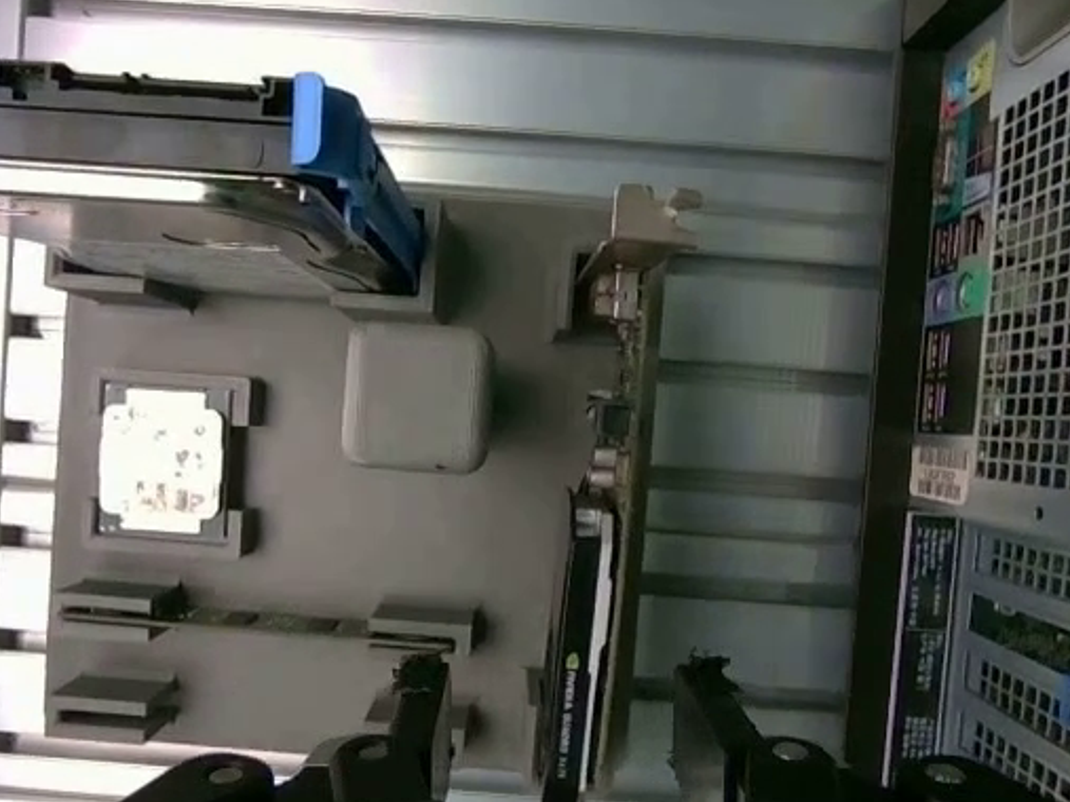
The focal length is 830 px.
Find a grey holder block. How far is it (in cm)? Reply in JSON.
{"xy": [112, 710], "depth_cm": 28.2}
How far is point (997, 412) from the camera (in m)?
0.24
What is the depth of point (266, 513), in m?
0.30
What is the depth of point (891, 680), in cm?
29.1
